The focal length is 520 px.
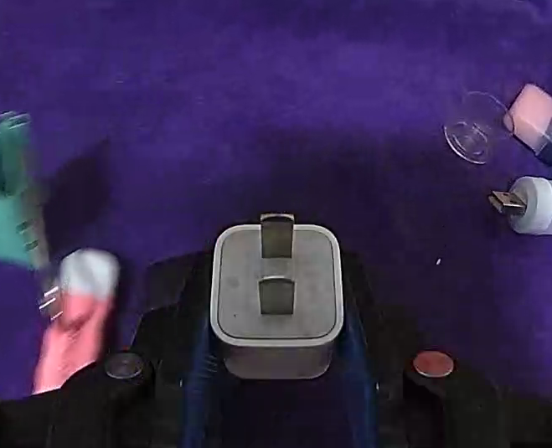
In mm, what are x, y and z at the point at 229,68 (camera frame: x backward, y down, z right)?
(-198, -62, -19)

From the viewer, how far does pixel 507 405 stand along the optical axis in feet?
0.252

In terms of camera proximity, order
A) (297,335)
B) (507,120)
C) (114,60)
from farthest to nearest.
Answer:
(507,120) > (114,60) > (297,335)

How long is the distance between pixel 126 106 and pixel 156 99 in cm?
1.2

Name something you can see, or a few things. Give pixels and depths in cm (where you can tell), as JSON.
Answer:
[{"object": "teal binder clip", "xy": [0, 200], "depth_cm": 11.3}, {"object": "grey plug adapter", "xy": [276, 292], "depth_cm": 9.8}, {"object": "clear cup", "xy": [473, 129]}, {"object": "purple towel", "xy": [218, 91], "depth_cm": 19.3}, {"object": "small white USB light", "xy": [540, 206], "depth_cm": 18.1}, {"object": "pink block", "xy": [536, 121], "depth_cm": 21.2}]

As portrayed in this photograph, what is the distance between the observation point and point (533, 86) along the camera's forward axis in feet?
0.724

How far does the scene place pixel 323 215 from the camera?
179mm

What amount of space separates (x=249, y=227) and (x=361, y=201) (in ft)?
0.277

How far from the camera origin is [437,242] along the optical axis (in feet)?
0.608

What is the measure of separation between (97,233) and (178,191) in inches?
1.22

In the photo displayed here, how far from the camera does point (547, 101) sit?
217mm

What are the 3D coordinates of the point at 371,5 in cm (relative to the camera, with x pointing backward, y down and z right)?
(-20.8, -9.4, 4.2)

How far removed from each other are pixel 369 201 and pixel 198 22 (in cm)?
9.6

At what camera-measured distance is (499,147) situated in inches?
8.59

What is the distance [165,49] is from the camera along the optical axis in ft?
0.621

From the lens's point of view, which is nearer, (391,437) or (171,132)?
(391,437)

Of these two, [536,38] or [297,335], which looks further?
[536,38]

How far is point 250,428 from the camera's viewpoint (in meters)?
0.139
